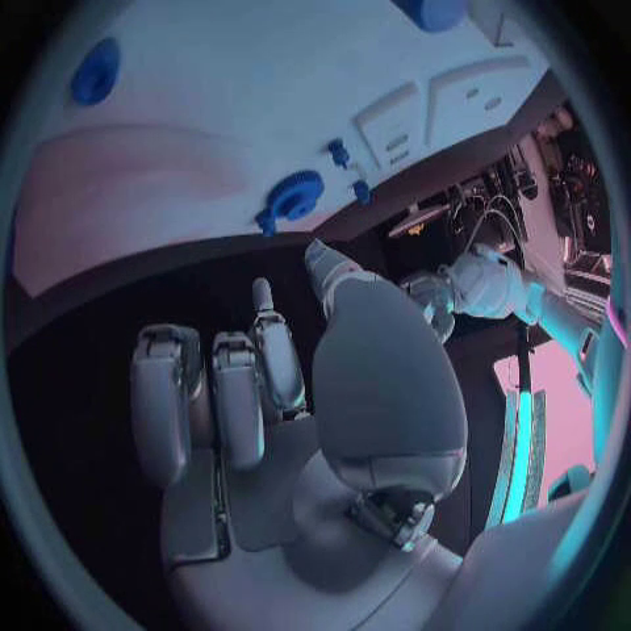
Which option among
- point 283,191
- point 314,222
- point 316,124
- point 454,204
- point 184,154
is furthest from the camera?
point 454,204

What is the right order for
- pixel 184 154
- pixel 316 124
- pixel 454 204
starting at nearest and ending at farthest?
pixel 184 154 < pixel 316 124 < pixel 454 204

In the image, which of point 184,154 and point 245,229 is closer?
point 184,154

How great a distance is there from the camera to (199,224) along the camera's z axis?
13.5 cm

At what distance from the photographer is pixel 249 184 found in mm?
126

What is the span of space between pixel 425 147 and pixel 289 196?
0.186 m

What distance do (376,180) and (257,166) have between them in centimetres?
19.9

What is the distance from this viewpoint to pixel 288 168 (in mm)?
132

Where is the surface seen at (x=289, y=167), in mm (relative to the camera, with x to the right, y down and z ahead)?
(-18, -102, 131)

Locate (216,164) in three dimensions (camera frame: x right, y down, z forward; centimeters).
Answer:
(-6.1, -7.8, 8.9)

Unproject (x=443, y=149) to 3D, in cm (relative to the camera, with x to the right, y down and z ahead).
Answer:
(19.7, -19.8, 17.3)

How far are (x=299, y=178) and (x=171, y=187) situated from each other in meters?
0.107

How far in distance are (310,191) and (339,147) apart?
0.159 ft

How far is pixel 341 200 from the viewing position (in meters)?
0.253

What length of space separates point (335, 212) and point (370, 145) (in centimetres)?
17.2

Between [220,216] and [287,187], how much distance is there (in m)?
0.066

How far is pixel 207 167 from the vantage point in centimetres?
8.6

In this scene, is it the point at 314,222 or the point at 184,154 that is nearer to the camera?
the point at 184,154

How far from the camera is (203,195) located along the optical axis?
10.6 centimetres

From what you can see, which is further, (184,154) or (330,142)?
(330,142)

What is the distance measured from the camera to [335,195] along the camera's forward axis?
0.229 metres

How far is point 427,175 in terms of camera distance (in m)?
0.272

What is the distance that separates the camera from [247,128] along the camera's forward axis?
0.076 m
